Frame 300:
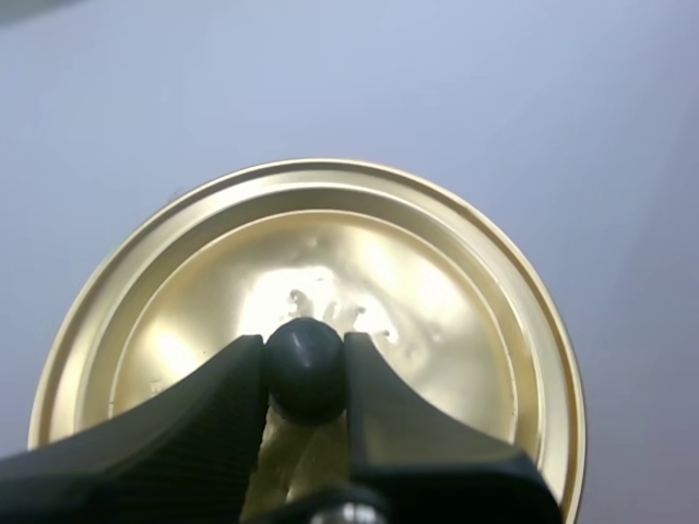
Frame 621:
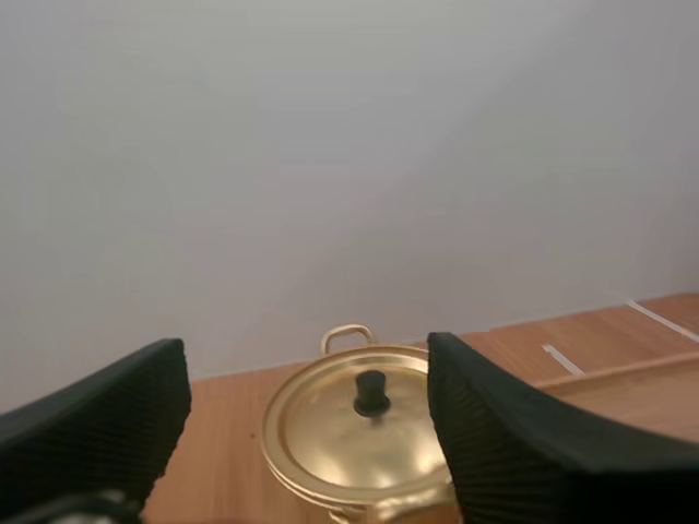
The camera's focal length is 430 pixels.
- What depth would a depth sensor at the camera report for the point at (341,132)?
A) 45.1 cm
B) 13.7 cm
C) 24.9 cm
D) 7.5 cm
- A) 45.1 cm
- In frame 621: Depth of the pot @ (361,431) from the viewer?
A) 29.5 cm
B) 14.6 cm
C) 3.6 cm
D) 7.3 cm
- A) 29.5 cm
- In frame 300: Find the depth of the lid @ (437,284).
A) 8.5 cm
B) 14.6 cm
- B) 14.6 cm
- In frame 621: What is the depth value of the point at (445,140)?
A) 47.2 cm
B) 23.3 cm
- A) 47.2 cm
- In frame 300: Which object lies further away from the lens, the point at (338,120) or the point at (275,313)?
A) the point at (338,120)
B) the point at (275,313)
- A) the point at (338,120)
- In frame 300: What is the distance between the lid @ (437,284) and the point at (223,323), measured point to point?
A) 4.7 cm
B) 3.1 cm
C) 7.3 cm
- C) 7.3 cm
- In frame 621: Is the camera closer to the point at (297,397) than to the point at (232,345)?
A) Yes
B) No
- A) Yes
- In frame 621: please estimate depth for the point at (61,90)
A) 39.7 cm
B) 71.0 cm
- A) 39.7 cm
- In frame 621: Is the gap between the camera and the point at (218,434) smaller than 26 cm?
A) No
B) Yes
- A) No
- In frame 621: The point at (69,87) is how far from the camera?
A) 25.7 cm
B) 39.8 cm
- B) 39.8 cm
